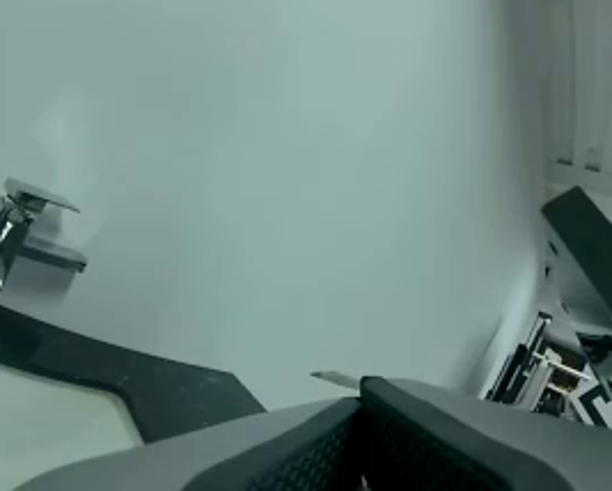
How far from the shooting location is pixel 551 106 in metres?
1.826

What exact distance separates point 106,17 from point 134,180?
230 millimetres

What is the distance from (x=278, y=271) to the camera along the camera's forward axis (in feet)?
2.445

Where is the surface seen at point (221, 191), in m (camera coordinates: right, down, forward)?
(-0.148, -0.092, 0.595)

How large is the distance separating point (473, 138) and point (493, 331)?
1869 millimetres

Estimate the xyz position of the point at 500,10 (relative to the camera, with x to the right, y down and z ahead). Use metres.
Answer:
(0.753, -0.936, 1.053)

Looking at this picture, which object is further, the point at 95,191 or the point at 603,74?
the point at 603,74

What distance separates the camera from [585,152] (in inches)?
77.17

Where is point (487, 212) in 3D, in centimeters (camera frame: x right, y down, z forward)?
(87.9, -15.4, 153.2)

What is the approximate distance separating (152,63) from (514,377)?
9.701 feet

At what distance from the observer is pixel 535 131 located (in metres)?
1.792

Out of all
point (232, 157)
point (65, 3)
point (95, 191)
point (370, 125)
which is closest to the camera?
point (65, 3)

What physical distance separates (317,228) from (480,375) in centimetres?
257.0

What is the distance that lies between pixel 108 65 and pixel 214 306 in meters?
0.445

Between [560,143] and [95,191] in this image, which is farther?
[560,143]

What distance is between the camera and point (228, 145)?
1.877ft

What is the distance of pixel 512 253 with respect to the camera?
2.157 m

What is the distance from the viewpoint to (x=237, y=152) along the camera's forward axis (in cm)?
58.8

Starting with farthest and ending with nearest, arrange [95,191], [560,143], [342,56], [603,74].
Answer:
[560,143] > [603,74] > [342,56] > [95,191]

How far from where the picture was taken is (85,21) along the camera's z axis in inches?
14.41

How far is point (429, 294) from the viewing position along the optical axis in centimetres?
134.4

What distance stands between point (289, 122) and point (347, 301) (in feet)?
1.719

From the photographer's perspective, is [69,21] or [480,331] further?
[480,331]
